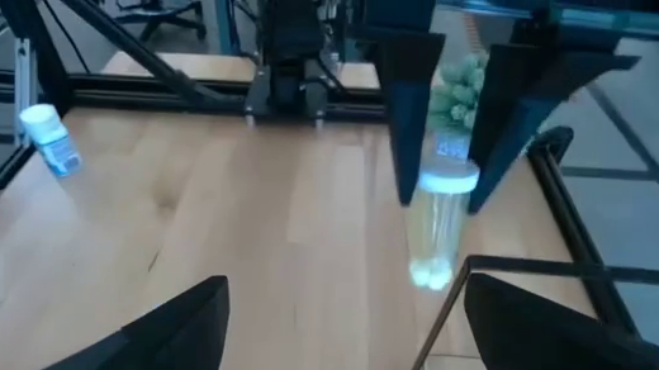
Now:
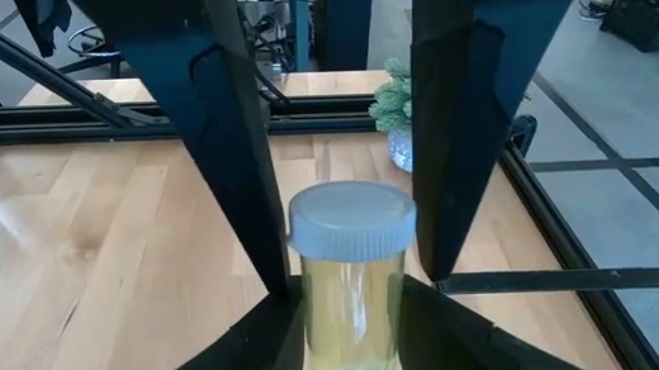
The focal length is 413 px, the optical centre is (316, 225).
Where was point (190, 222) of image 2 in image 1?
[253, 193]
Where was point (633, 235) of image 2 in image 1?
out of view
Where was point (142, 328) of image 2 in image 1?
hidden
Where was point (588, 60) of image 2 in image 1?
[644, 65]
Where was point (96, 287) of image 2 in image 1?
[175, 239]
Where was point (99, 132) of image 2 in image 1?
[175, 104]
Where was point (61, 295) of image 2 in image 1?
[146, 243]
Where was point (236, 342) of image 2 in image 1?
on the gripper
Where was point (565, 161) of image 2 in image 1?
[603, 168]
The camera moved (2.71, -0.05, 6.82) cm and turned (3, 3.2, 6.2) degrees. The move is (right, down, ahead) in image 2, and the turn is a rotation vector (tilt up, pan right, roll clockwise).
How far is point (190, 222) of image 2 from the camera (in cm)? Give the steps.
Same point in image 1: (253, 193)
Lens distortion: small
Without the rotation = (253, 193) rotated by (-3, -3.2, -6.2) degrees = (227, 223)
Disparity in x = 227 − 190 = 37 px
Pixels from centre = 227 − 316 = -89 px
Depth = (focal length × move right − pixels from centre × move ahead) ÷ disparity = (413 × 2.71 − (-89) × 6.82) ÷ 37 = (1119.23 − (-606.98)) ÷ 37 = 1726.21 ÷ 37 = 46.7 cm
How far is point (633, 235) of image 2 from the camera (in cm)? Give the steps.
Same point in image 1: out of view, so can't triangulate
Depth by eye ≈ 160.1 cm
